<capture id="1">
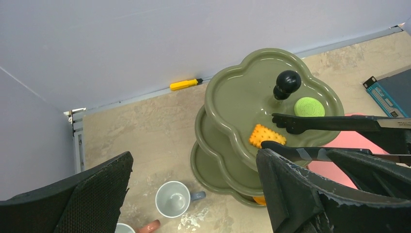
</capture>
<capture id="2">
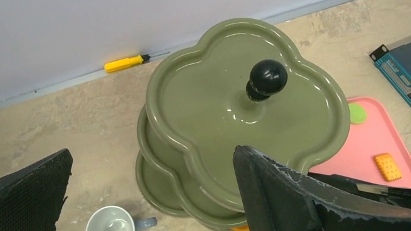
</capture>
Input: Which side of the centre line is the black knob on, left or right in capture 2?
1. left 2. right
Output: 2. right
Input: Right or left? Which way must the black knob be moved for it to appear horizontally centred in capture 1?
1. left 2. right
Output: 1. left
